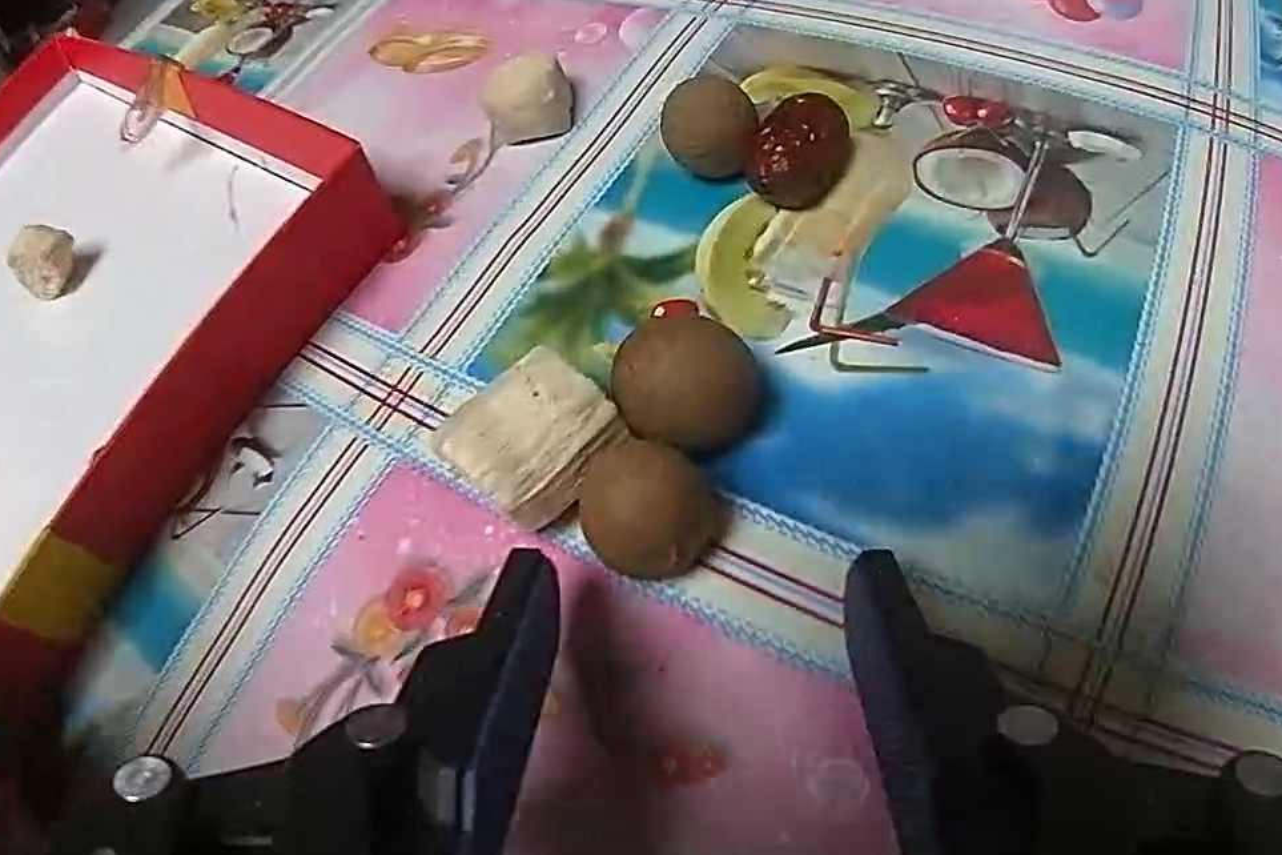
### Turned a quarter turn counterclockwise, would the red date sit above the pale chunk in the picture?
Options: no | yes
yes

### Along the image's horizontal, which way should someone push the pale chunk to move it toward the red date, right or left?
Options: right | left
right

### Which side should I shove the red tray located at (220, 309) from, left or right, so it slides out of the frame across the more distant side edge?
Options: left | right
left

